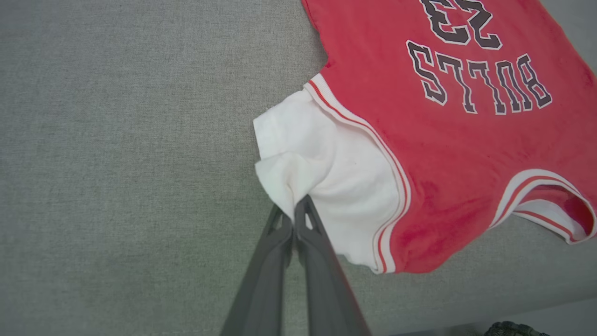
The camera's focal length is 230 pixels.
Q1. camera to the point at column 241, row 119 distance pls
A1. 170 mm

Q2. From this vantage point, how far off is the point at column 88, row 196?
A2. 146 mm

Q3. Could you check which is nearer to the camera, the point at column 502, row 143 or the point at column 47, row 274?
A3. The point at column 47, row 274

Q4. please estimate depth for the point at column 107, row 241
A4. 140 mm

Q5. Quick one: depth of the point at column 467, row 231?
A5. 158 mm

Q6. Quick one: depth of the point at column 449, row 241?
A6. 156 mm

